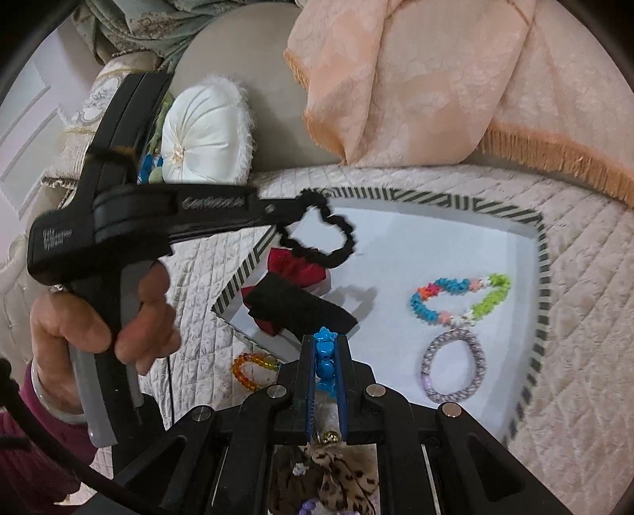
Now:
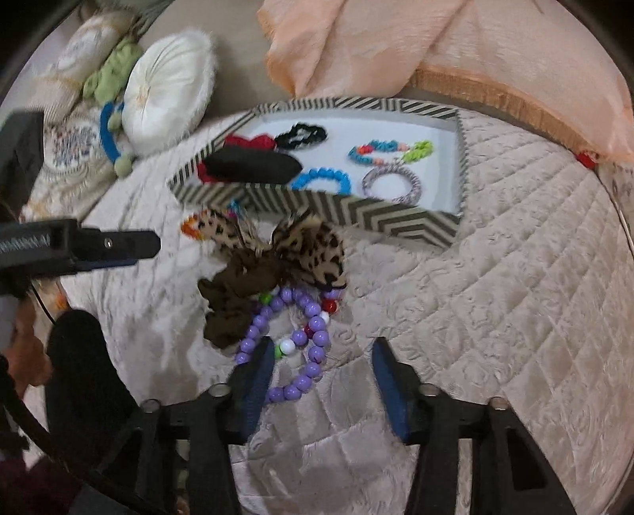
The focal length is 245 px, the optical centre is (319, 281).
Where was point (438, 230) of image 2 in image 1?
hidden
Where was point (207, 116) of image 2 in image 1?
[253, 173]
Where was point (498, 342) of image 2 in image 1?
out of view
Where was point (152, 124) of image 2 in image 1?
hidden
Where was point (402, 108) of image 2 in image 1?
[476, 207]
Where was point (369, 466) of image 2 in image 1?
out of view
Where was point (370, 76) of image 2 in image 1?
[431, 139]
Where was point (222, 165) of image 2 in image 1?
[266, 312]
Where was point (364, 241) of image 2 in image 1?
hidden
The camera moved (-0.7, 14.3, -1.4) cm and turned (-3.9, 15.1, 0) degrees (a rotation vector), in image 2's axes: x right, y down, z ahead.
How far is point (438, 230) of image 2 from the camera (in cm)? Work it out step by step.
Match in image 1: hidden, so can't triangulate
Depth ≈ 15.3 cm
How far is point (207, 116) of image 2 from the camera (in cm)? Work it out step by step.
Match in image 1: (253, 173)
Lens distortion: too large to triangulate
Depth ≈ 55.1 cm
